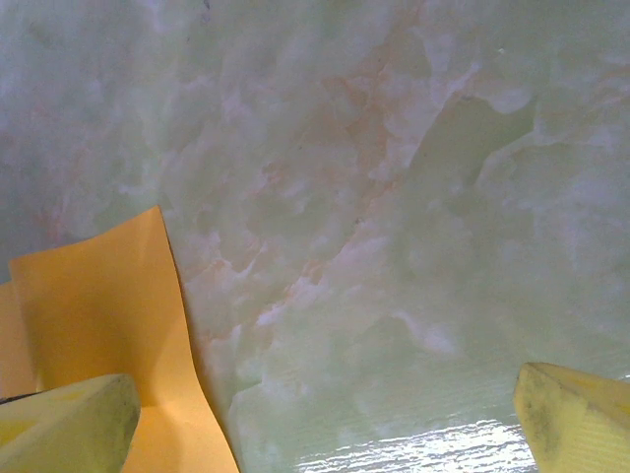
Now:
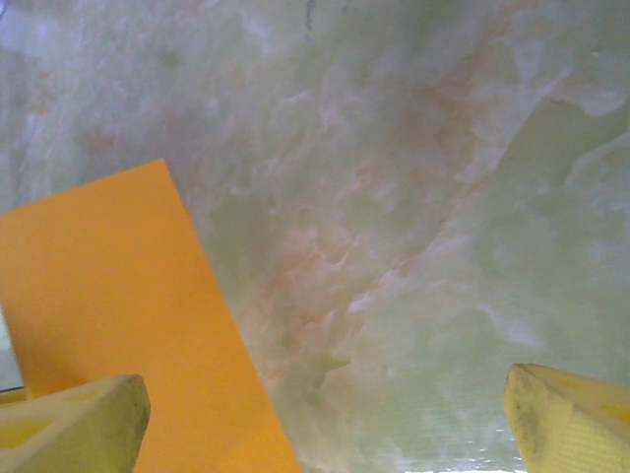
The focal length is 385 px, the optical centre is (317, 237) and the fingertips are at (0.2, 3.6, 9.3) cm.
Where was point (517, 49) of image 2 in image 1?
[427, 41]
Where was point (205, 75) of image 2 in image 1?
[83, 53]
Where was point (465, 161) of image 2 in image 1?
[378, 157]
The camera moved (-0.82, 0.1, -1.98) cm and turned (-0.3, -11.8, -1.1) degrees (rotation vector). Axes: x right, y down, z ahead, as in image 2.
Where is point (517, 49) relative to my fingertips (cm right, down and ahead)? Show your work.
Same point in image 1: (427, 41)
Lens distortion: small
Corrected for the turn = (427, 41) rotated by (0.3, 11.8, 1.1) degrees = (524, 24)
Shift in y = 24 − 49 = -25 px
Pixels from centre = 24 − 237 = -213 px
Depth = (focal length × move down − pixels from centre × move ahead) / shift = (385 × 0.1 − (-213) × (-1.98)) / (-25) = (38.5 − 421.74) / (-25) = -383.24 / (-25) = 15.3 cm
Right of the camera = (x − centre x) × depth / focal length = (517 − 317) × 15.3 / 385 = 7.9 cm
Down from the camera = (y − centre y) × depth / focal length = (49 − 237) × 15.3 / 385 = -7.5 cm
From the fingertips = (right, down, depth) − fingertips = (7.9, -7.5, 15.3) − (0.2, 3.6, 9.3) = (7.7, -11.1, 6.0) cm
If I closed now, would that point be between the fingertips? no
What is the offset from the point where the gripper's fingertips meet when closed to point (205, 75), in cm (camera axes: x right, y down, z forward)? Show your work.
Same point in image 1: (83, 53)
Lens distortion: small
Corrected for the turn = (83, 53) rotated by (0.3, 11.8, 1.1) degrees = (183, 64)
Shift in x = 183 − 205 = -22 px
Pixels from centre = 183 − 317 = -134 px
Depth = (focal length × move right − pixels from centre × move ahead) / shift = (385 × (-0.82) − (-134) × (-1.98)) / (-22) = (-315.7 − 265.32) / (-22) = -581.02 / (-22) = 26.4 cm
Right of the camera ≈ -7.8 cm
Down from the camera ≈ -11.2 cm
From the fingertips = (right, down, depth) − fingertips = (-7.8, -11.2, 26.4) − (0.2, 3.6, 9.3) = (-8.0, -14.8, 17.1) cm
If I closed now, would that point be between the fingertips? no
